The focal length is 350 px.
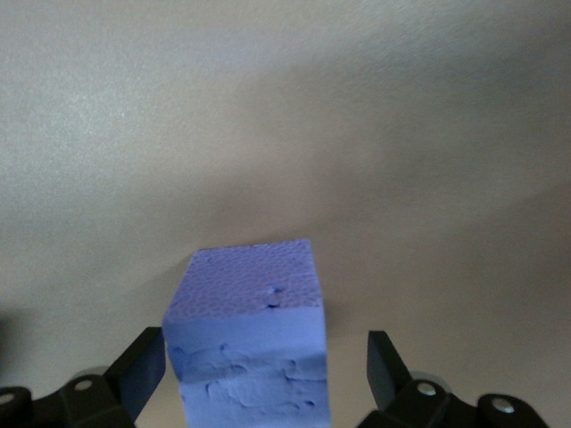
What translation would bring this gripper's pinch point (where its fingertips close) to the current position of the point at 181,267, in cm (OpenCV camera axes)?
(-4.6, -3.6, 1.7)

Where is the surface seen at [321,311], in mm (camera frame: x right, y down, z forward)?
(12, 33, 123)

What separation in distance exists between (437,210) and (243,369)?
0.12 m

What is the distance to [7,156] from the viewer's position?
159mm

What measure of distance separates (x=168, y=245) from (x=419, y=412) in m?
0.13

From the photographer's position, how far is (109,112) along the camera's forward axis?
0.507ft

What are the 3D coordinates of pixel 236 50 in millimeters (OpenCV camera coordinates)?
(-22, -72, 149)

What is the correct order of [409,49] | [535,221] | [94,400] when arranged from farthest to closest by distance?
[535,221], [409,49], [94,400]

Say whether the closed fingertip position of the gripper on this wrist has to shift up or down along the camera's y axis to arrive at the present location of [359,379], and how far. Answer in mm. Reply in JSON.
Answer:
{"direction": "down", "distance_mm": 36}

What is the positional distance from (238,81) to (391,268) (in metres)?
0.12

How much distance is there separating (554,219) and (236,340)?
0.569 ft

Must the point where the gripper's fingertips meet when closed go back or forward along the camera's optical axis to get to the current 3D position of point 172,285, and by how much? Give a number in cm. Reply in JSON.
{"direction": "forward", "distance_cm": 2.0}

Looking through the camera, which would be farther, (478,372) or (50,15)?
(478,372)

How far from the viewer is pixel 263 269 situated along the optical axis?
0.497 ft

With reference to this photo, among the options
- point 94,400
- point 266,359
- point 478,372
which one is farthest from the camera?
point 478,372

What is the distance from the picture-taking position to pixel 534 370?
0.21m

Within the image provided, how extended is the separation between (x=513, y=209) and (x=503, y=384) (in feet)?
0.39

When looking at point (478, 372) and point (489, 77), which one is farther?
point (478, 372)

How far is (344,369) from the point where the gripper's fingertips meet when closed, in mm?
68

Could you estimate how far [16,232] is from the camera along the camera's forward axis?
171mm

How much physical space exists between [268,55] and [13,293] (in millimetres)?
179

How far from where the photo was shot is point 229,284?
14.2 centimetres

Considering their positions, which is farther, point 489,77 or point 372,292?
point 372,292

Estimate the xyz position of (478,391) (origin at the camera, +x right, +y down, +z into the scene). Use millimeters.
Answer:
(120, 110, 217)

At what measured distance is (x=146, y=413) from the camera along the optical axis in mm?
212

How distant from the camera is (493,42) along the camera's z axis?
0.15 metres

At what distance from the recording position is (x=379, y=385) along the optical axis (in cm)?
13.0
